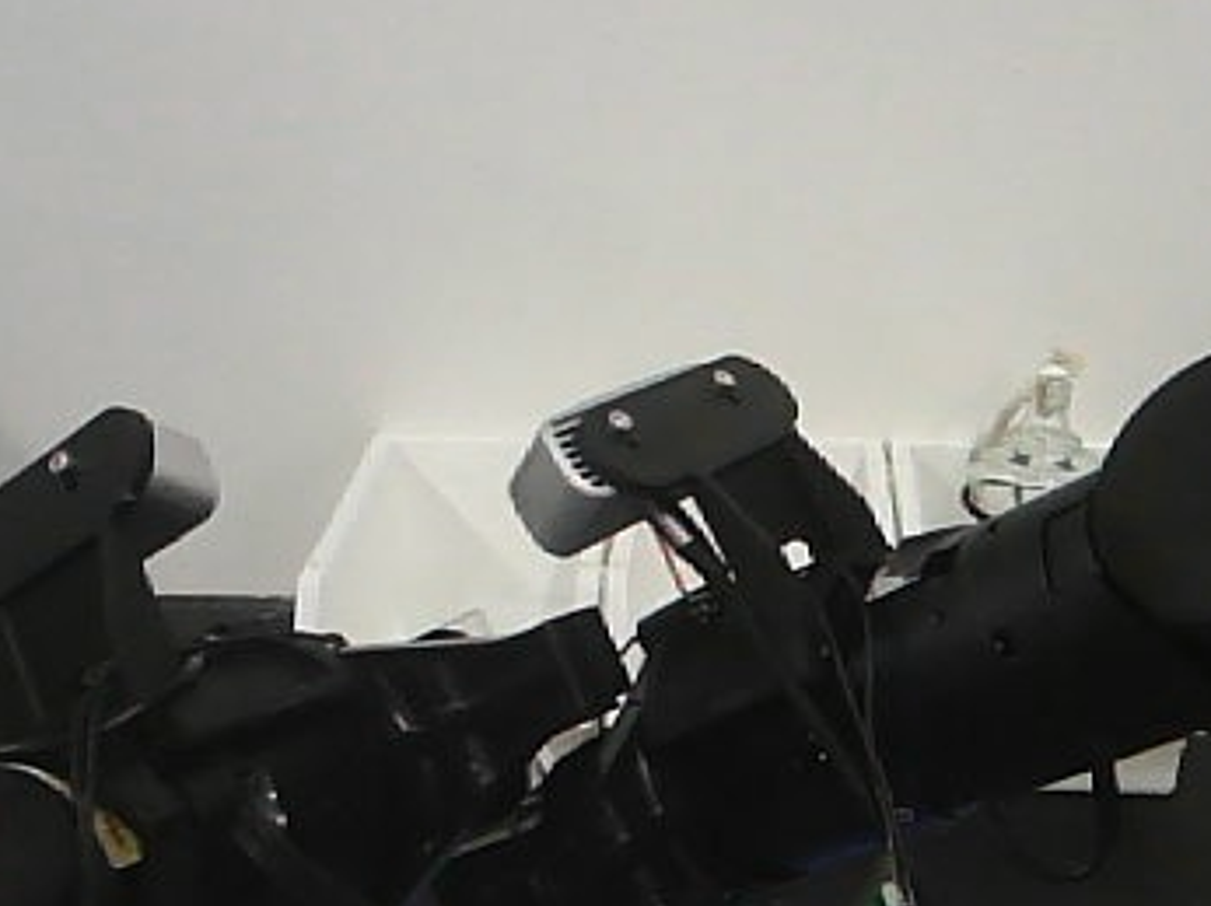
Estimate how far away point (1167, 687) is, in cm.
32.7
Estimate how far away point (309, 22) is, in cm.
95.8
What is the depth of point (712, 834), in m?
0.385
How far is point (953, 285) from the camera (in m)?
1.009
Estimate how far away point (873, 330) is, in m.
1.026
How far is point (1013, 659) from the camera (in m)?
0.338
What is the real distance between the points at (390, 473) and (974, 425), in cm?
35.5
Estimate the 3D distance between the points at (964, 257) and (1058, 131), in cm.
8.8
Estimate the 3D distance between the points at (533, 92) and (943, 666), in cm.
69.6
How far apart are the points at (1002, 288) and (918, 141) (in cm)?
10.0
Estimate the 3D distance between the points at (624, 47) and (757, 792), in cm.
67.1
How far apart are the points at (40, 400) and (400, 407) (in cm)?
22.4
